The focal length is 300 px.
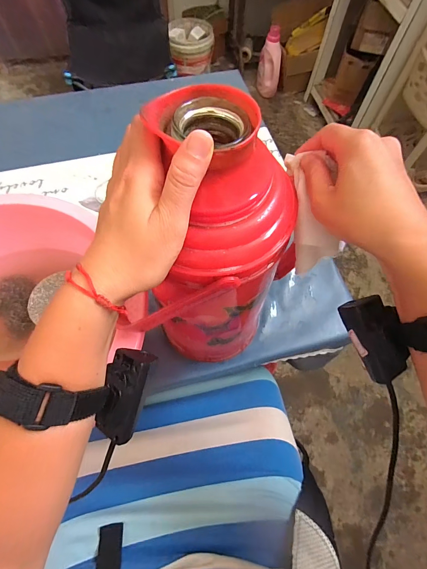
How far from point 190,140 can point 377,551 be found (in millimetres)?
1154

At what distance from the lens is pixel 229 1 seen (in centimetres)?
157.0

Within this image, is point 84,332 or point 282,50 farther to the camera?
point 282,50

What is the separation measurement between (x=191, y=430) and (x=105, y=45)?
158.9cm

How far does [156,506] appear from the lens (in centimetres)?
42.6

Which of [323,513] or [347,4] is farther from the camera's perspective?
[347,4]

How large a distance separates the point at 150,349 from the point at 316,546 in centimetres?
35.0

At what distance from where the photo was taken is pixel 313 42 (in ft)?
4.667

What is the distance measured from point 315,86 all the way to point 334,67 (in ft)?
0.374

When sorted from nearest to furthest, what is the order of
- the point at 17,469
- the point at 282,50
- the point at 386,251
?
the point at 17,469 → the point at 386,251 → the point at 282,50

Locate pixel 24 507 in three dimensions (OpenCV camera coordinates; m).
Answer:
(-0.111, 0.131, 0.175)

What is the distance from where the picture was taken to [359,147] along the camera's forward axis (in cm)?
21.3

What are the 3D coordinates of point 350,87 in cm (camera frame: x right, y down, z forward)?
(62.0, -89.3, 135.1)

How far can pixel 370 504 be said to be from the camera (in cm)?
89.4

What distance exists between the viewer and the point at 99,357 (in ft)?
0.677

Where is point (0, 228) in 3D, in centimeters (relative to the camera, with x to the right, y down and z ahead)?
(-33.9, -9.0, 47.6)

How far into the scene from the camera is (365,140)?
0.211m

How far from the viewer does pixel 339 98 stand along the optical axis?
1.413 metres

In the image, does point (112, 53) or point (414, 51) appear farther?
point (112, 53)

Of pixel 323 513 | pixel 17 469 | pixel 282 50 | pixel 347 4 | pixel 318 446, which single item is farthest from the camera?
pixel 282 50

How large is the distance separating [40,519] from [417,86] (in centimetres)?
139.1

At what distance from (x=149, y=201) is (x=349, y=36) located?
1.652m

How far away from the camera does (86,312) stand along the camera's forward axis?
185 millimetres
